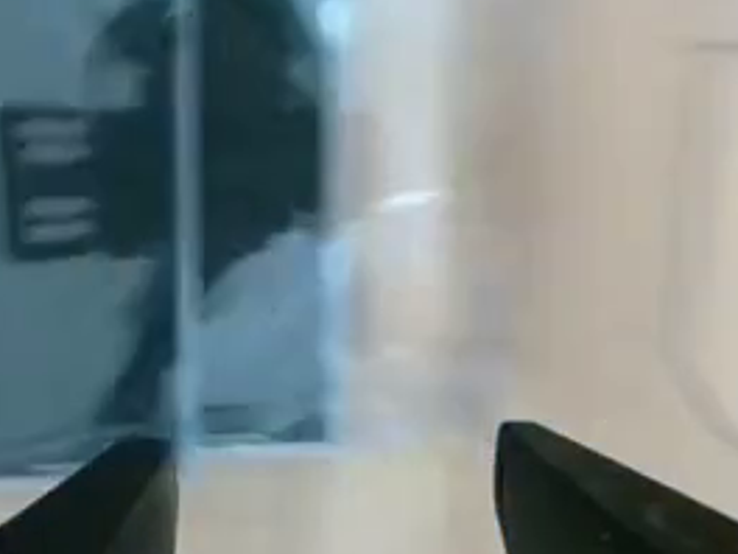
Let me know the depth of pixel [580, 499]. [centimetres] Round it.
About 9 cm.
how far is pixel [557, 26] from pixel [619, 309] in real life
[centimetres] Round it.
About 8 cm.
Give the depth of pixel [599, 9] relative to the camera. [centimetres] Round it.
About 25 cm.
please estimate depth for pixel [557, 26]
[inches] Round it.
About 10 in.
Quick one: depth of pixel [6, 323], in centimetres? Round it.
About 23 cm.
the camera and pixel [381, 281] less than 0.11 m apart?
No.
